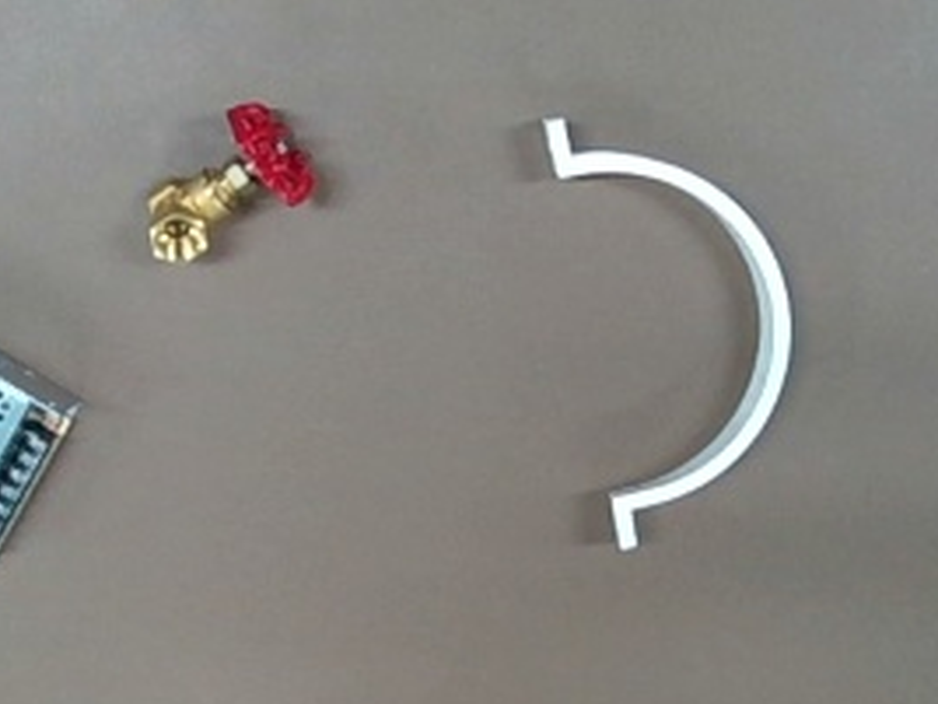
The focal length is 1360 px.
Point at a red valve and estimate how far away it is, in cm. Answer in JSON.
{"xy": [257, 127], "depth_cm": 58.1}
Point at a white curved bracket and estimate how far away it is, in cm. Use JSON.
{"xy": [575, 162], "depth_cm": 59.5}
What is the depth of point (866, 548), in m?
0.643
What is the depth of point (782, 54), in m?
0.601
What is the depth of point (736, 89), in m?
0.605
